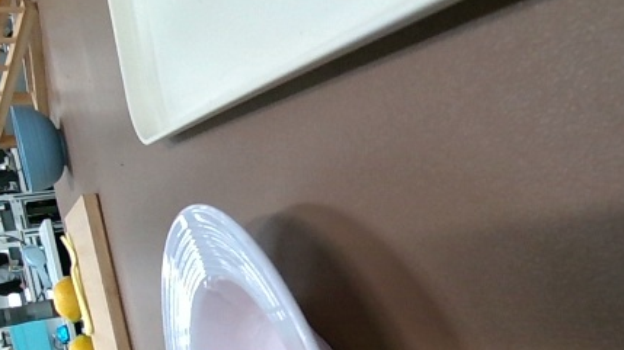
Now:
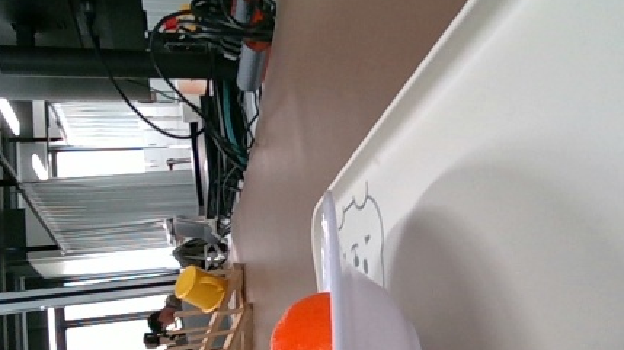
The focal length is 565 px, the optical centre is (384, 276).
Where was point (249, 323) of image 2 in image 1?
[35, 29]
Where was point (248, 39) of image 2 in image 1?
out of view
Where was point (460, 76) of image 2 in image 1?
out of view
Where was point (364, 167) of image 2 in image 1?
out of view
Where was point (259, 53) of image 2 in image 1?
out of view
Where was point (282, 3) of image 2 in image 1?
out of view
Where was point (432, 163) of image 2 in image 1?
out of view
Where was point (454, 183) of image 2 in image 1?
out of view
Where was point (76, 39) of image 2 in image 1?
out of view
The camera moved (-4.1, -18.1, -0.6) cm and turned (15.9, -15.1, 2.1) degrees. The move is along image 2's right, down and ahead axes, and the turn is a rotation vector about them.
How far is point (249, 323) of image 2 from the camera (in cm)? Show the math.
Same point in image 1: (35, 29)
Lens distortion: small
Corrected for the turn = (35, 29) rotated by (-15.9, 15.1, -2.1) degrees = (227, 224)
Shift in y = 224 - 323 = -99 px
Pixels from centre = 224 - 276 = -52 px
Depth = (focal length * move down - pixels from centre * move ahead) / shift = (565 * (-18.1) - (-52) * (-0.6)) / (-99) = (-10226.5 - 31.2) / (-99) = -10257.7 / (-99) = 103.6 cm
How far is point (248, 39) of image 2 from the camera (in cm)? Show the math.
Same point in image 1: out of view, so can't triangulate
Depth by eye ~ 63.3 cm
